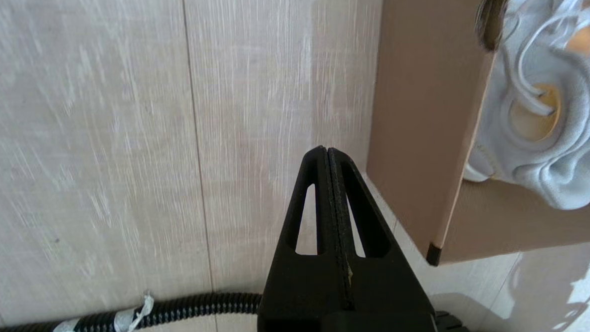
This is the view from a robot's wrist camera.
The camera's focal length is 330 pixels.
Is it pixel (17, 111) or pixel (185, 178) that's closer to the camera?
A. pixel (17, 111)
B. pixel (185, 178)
A. pixel (17, 111)
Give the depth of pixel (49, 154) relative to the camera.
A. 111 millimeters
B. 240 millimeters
B. 240 millimeters
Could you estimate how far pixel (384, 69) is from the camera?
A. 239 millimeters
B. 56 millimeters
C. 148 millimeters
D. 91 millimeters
A. 239 millimeters
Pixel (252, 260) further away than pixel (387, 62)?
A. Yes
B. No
A. Yes
